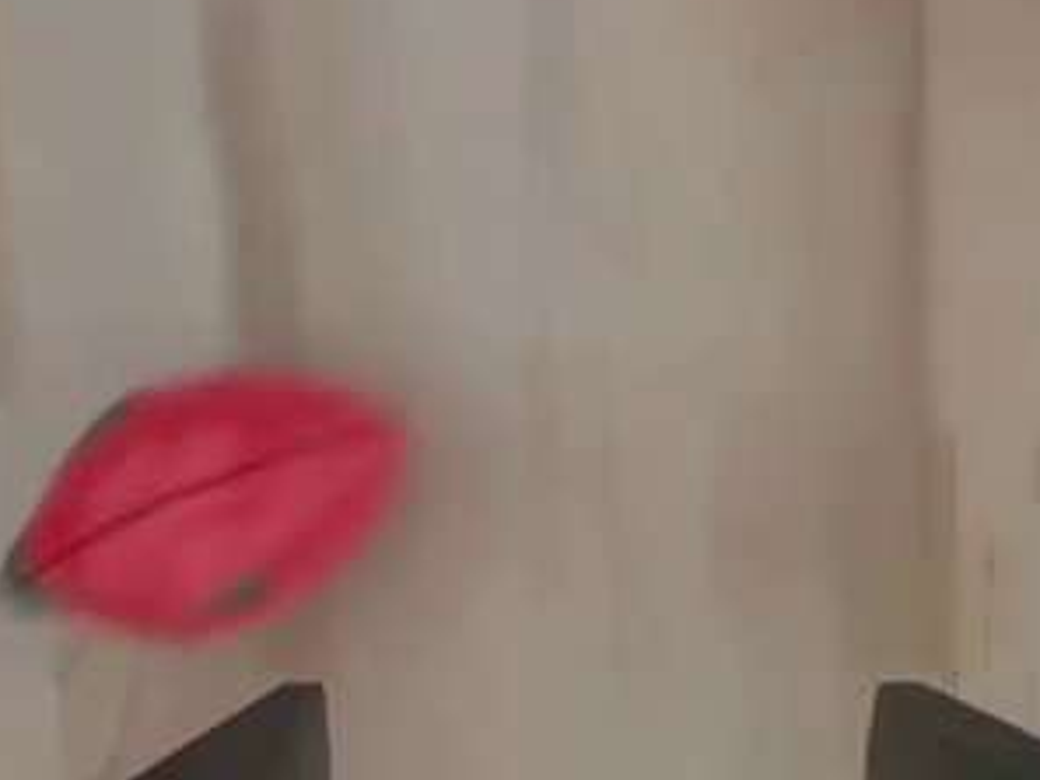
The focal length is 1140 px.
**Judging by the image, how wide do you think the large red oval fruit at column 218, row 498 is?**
0.052 m.

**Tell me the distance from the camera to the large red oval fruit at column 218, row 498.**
0.190 m.

